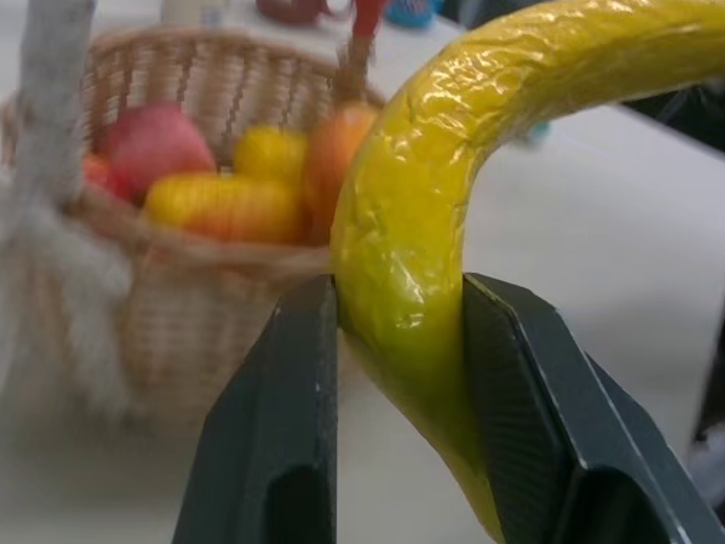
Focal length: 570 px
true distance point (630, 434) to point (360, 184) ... 56 millimetres.
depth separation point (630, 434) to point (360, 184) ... 35 millimetres.
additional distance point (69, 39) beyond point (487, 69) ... 25 millimetres.
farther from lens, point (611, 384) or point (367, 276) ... Point (367, 276).
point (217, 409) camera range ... 67 millimetres.
